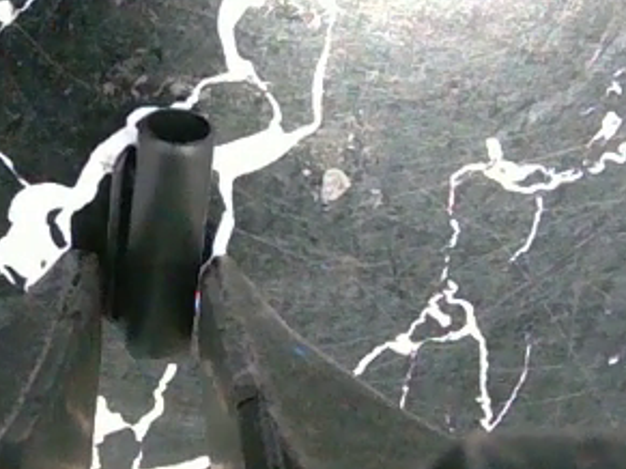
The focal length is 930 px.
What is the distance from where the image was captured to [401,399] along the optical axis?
180mm

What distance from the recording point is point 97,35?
0.121m

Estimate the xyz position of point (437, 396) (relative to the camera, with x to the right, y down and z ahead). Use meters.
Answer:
(0.022, 0.030, 0.181)

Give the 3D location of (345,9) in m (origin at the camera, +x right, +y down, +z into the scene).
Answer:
(0.004, -0.030, 0.126)

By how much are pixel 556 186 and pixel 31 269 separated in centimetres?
8.4

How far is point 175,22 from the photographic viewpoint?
0.122 m

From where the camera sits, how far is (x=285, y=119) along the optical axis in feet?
0.444

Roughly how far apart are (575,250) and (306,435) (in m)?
0.094

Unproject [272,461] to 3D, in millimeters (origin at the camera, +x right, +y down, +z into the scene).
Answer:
(-3, 17, 74)

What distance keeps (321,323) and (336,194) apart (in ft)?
0.090

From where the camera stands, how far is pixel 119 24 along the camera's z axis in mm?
120

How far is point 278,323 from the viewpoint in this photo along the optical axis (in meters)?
0.113

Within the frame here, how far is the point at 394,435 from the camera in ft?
0.275

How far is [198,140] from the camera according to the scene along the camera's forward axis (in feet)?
0.427

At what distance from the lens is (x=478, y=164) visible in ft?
0.484
